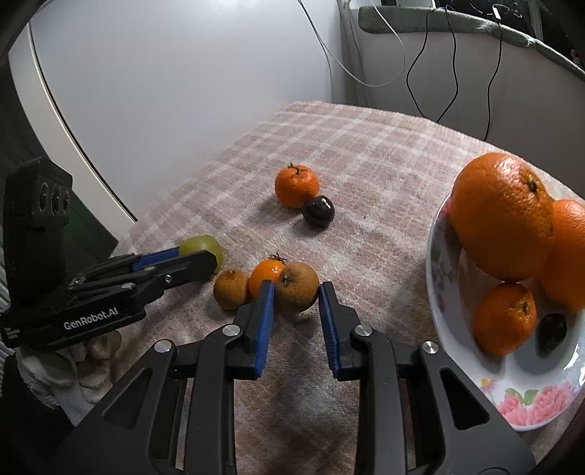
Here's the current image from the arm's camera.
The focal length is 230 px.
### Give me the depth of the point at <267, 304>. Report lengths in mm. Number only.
98

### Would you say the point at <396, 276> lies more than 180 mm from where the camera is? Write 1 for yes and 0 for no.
0

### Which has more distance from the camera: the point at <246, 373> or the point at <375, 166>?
point at <375, 166>

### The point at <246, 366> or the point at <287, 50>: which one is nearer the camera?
point at <246, 366>

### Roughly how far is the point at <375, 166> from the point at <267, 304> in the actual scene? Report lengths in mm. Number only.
170

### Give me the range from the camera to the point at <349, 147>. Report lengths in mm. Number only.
234

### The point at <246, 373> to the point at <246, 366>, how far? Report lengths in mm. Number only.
4

